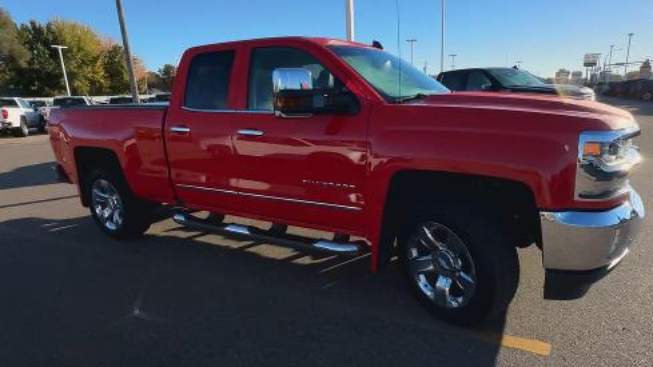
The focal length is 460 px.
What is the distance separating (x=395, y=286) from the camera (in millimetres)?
3887

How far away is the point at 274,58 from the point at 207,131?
2.96 feet

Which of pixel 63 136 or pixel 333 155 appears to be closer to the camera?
pixel 333 155

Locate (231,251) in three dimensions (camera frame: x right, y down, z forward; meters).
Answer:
(-1.00, 0.73, 4.96)

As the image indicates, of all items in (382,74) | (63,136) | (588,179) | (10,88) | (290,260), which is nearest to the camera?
(588,179)

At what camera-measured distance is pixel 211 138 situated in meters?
4.19

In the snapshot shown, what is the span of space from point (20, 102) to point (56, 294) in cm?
2275

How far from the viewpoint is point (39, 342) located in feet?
10.9

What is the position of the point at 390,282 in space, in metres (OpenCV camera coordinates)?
(0.57, 0.87, 3.97)

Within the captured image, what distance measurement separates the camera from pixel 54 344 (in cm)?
326

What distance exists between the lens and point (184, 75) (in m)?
4.57

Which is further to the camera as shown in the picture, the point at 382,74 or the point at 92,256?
the point at 92,256

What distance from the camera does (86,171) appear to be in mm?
5741

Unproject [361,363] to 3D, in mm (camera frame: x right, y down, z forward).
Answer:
(221, 1125, 2827)

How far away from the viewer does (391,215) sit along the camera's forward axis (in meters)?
3.32

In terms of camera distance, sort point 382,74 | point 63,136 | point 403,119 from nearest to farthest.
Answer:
point 403,119
point 382,74
point 63,136

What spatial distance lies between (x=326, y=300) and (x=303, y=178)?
1.01 metres

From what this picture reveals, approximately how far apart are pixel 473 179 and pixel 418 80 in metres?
1.39

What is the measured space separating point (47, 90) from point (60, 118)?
5869 cm

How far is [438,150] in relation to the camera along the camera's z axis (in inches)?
114

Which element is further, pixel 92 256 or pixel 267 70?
pixel 92 256

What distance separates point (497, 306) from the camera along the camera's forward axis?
9.63 feet

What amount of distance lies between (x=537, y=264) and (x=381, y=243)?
70.1 inches
